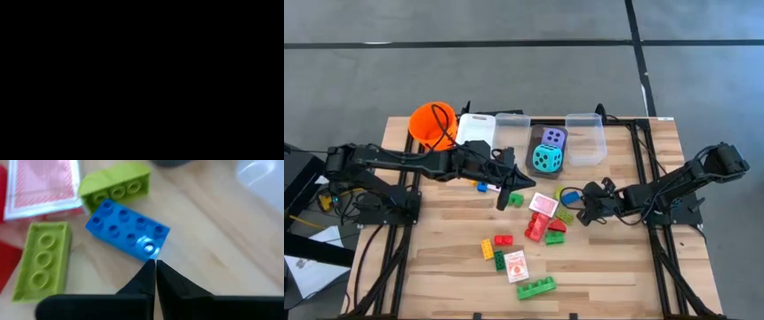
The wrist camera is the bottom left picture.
[request] please estimate depth for the pink-white card at x=42, y=185
Give it in inches. Reply in plain English.
[reply] From the viewpoint of this photo, the pink-white card at x=42, y=185 is 5.3 inches away.
[request] What's the overall length of the flat lime brick at x=42, y=258 in inches? Reply in plain English.
[reply] The span of the flat lime brick at x=42, y=258 along its longest direction is 2.5 inches.
